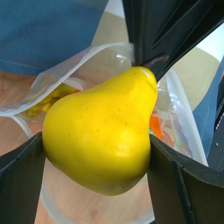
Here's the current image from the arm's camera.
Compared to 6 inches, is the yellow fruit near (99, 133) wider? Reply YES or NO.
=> NO
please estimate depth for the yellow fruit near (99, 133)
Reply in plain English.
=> The range from the camera to the yellow fruit near (99, 133) is 11.2 centimeters.
